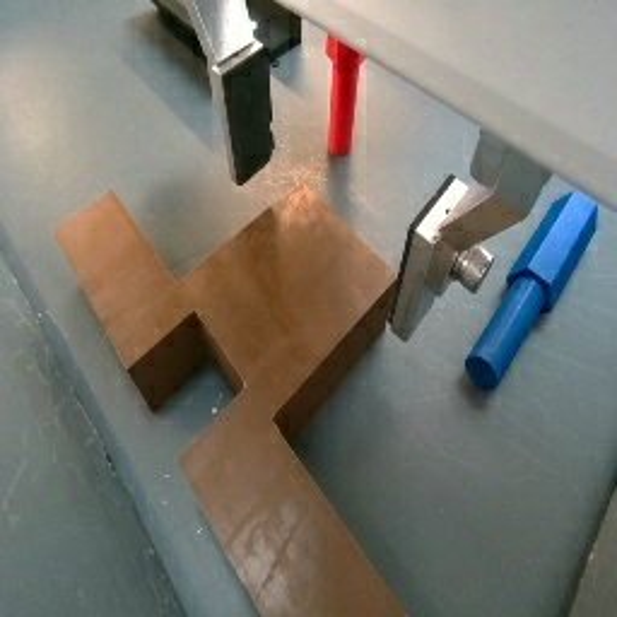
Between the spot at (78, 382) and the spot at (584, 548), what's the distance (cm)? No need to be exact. Approximately 21 centimeters.
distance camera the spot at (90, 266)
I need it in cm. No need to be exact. Approximately 16 centimeters.
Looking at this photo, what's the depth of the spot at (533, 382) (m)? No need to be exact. Approximately 0.17 meters.
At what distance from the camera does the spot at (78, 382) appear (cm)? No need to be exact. Approximately 17 centimeters.
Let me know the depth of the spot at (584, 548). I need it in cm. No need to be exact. Approximately 14 centimeters.
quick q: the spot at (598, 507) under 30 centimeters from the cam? Yes.
